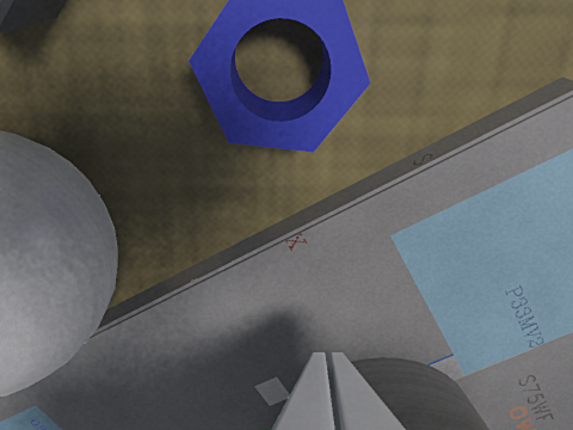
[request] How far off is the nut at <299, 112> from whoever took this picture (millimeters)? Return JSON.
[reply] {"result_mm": 110}
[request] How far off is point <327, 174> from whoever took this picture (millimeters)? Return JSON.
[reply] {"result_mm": 131}
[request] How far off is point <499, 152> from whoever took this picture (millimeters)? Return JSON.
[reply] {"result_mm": 119}
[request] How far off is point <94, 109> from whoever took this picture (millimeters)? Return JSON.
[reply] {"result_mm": 121}
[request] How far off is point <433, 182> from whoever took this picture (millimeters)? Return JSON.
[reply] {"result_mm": 122}
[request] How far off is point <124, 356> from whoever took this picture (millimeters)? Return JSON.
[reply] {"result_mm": 143}
